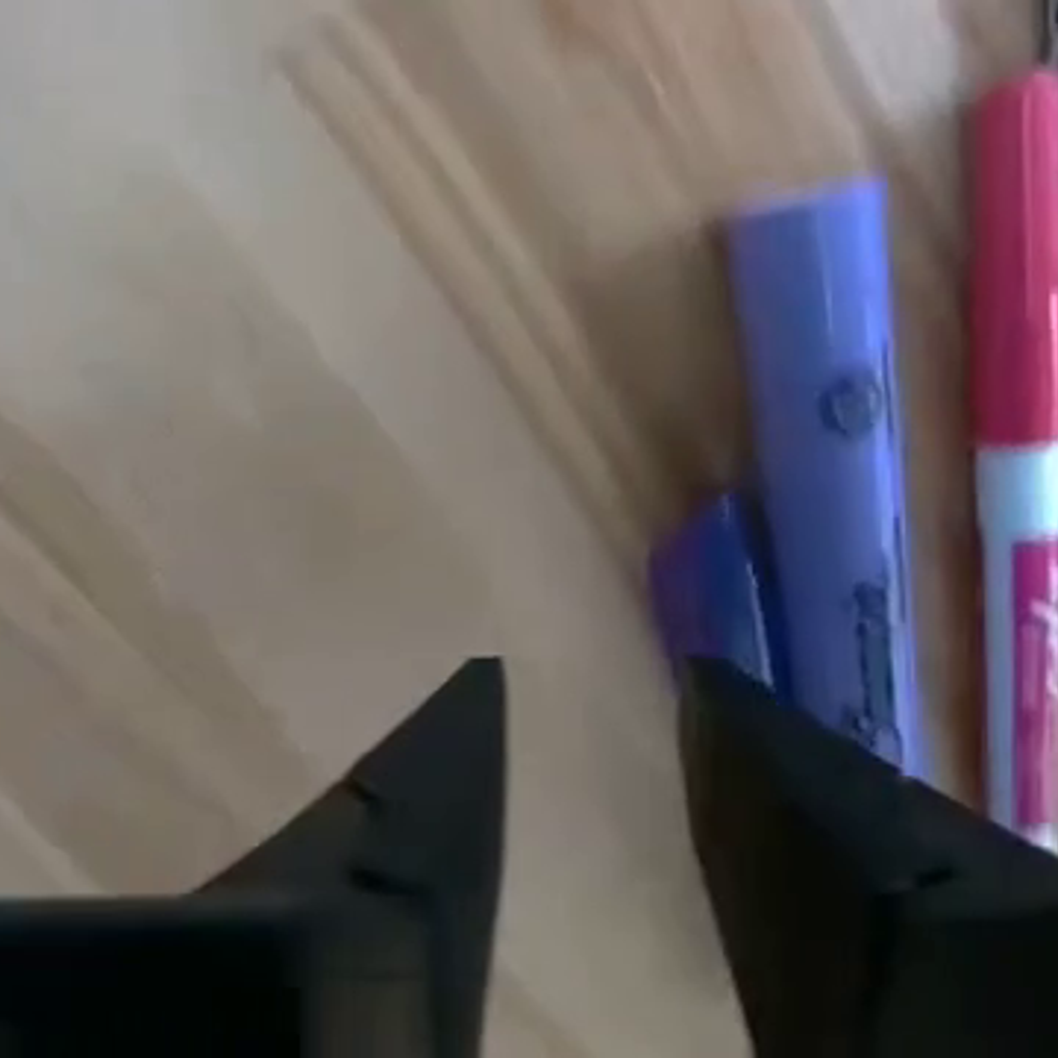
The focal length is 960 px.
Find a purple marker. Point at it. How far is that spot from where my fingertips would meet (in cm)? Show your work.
Where the fingertips would meet: at (600, 696), depth ≈ 10.9 cm
Purple marker: at (809, 265), depth ≈ 11.0 cm
Ahead = object depth - fingertip depth = 11.0 - 10.9 = 0.1 cm
Right of the fingertips ≈ 2.4 cm
Down from the fingertips ≈ -4.9 cm
Straight-line distance = √(ahead² + right² + down²) = √(0.1² + 2.4² + (-4.9)²) = 5.5 cm
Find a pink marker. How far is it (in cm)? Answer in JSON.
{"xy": [1018, 268], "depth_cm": 12.2}
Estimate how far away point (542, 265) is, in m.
0.121
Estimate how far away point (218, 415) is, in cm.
12.0
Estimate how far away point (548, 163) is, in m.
0.118
